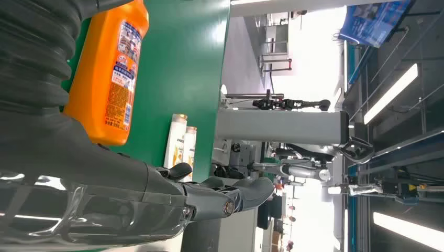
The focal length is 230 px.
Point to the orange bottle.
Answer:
(109, 74)

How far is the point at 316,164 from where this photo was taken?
1.704m
